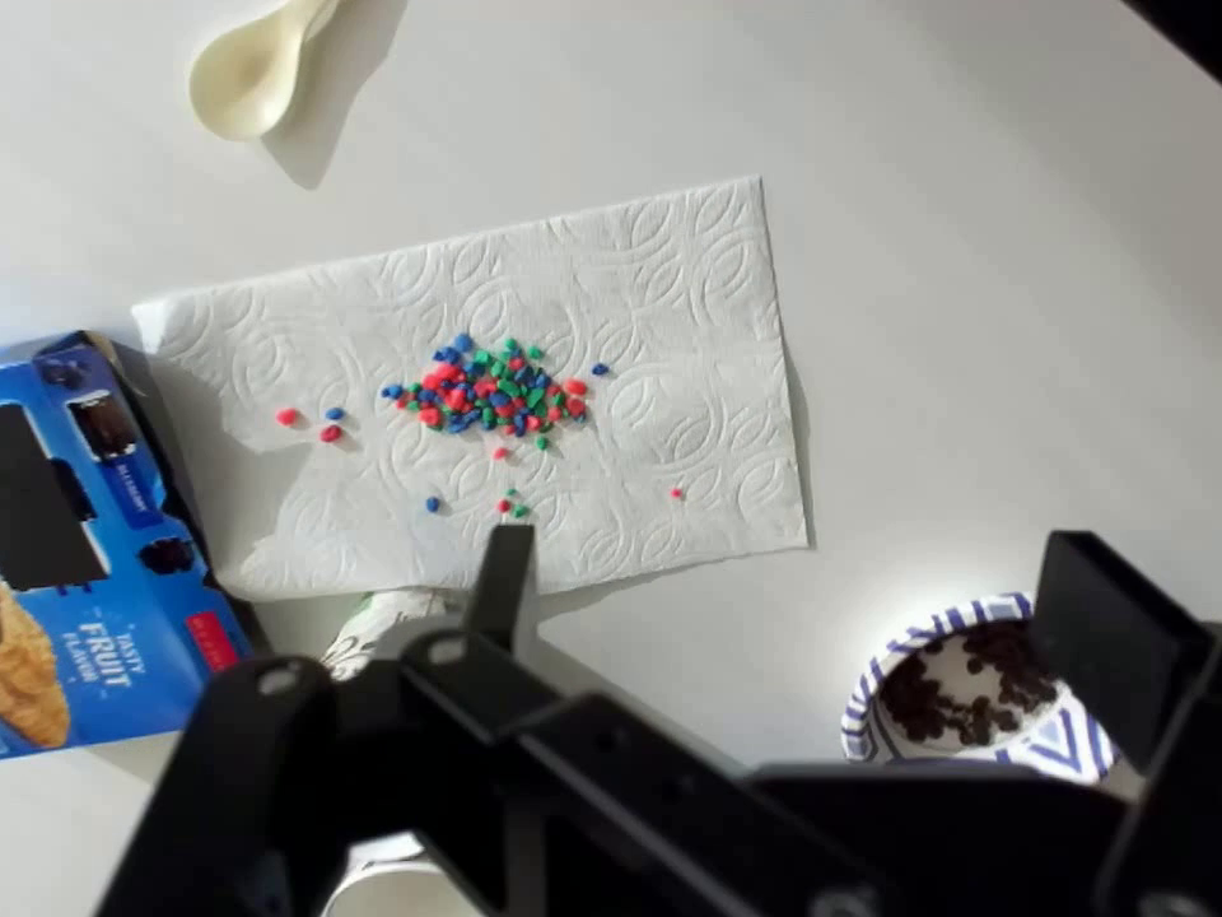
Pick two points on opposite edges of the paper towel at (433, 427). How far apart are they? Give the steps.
Actual span: about 28.6 cm
Edges: (189, 473), (787, 361)
Span in the image = sqrt((787 - 189)^2 + (473 - 361)^2) = 608 px
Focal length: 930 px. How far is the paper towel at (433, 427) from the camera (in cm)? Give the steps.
Depth = focal length * actual span / span in the image = 930 * 28.6 / 608 = 43.7 cm
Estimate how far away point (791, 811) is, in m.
0.082
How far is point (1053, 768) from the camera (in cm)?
49.9
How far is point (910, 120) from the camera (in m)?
0.374
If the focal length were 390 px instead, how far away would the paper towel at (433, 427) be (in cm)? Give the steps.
Depth = focal length * actual span / span in the image = 390 * 28.6 / 608 = 18.3 cm
